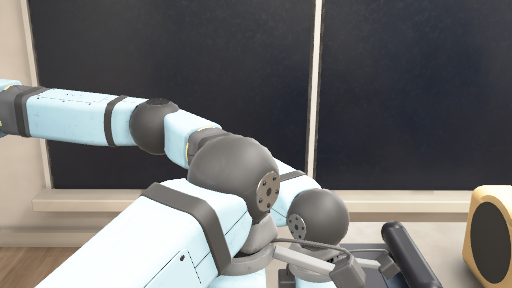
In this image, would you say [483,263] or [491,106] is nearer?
[483,263]

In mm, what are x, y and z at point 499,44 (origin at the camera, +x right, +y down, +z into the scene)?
(1217, -497, 2382)

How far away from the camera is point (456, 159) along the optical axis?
257.2cm

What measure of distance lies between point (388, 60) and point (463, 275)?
1.445 metres

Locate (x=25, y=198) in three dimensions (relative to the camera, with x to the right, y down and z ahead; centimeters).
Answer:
(-128.1, 30.3, 264.7)

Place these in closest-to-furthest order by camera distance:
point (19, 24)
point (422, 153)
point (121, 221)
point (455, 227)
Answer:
point (121, 221)
point (455, 227)
point (19, 24)
point (422, 153)

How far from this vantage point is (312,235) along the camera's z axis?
0.562 meters

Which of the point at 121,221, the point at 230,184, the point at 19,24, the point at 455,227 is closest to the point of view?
the point at 121,221

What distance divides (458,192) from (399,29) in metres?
0.956

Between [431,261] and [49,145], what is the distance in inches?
79.84

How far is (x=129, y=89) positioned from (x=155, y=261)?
2231 mm

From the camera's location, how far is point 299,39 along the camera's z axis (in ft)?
7.740

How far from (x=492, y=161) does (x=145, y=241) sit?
2641 mm

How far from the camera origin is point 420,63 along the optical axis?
2.406m

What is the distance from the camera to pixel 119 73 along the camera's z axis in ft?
7.869

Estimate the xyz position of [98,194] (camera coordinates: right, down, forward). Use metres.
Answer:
(-0.836, 0.268, 2.530)

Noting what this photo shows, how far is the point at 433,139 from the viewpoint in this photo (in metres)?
2.534

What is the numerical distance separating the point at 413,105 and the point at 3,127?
204.9 cm

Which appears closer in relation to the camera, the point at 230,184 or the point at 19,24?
the point at 230,184

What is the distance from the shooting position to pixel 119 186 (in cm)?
259.2

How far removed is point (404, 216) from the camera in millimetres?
2717

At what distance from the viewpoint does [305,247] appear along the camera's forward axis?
59.9cm

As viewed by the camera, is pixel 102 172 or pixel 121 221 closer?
pixel 121 221
